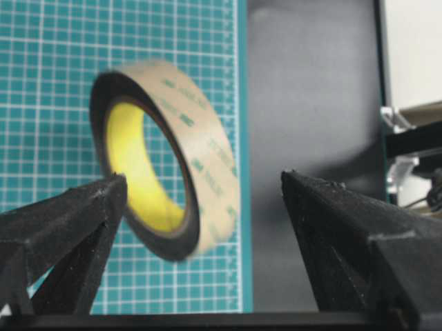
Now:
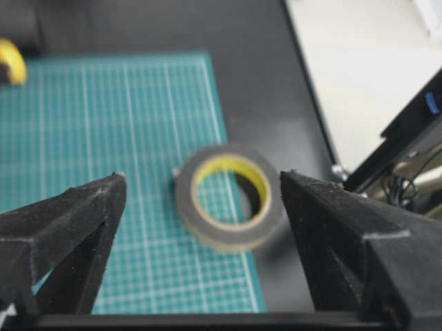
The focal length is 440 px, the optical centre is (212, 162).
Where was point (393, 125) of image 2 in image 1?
out of view
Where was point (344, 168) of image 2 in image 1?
[395, 112]
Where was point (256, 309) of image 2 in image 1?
[241, 286]
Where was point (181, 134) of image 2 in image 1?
[183, 19]
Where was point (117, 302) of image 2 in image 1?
hidden
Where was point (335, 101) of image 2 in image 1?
[409, 10]
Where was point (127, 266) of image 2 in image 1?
hidden
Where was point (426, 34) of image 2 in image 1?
out of view
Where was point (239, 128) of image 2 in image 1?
[269, 26]
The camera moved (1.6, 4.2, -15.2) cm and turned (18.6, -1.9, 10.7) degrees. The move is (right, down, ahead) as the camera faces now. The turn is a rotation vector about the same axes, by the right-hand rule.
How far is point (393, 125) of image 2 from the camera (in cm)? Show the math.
Same point in image 1: out of view, so can't triangulate
Depth by eye ≈ 40.0 cm
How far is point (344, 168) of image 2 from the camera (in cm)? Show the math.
Same point in image 1: (395, 112)
Lens distortion: small
Corrected for the turn = (395, 112) rotated by (-18.6, 1.9, -10.7) degrees = (414, 220)
Disparity in x = 414 - 344 = 70 px
Pixels from centre = 414 - 212 = 202 px
Depth = (focal length * move right - pixels from centre * move ahead) / disparity = (440 * 1.6 - 202 * (-15.2)) / 70 = (704 - (-3070.4)) / 70 = 3774.4 / 70 = 53.9 cm
